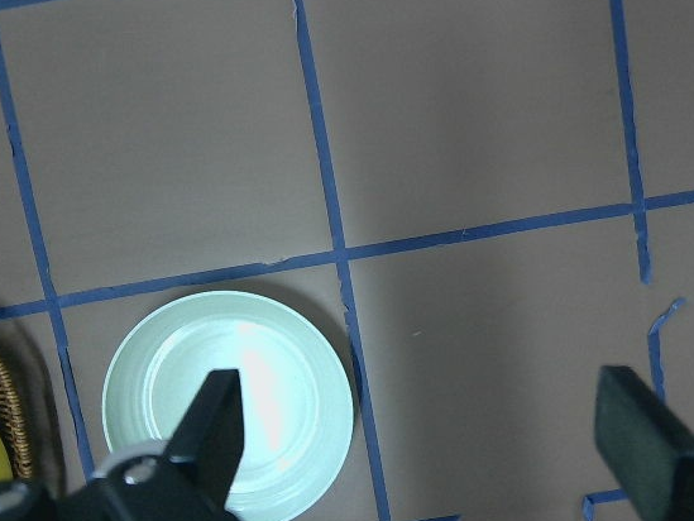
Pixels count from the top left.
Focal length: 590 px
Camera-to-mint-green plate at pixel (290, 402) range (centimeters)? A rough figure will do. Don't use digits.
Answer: forty-nine centimetres
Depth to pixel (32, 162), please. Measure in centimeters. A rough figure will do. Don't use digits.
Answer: forty-eight centimetres
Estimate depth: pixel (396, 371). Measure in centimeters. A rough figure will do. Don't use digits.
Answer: forty-nine centimetres
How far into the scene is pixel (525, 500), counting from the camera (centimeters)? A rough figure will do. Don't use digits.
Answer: fifty centimetres
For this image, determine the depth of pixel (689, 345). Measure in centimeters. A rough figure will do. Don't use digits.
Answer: forty-seven centimetres
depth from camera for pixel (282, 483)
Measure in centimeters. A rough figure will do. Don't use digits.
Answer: forty-nine centimetres
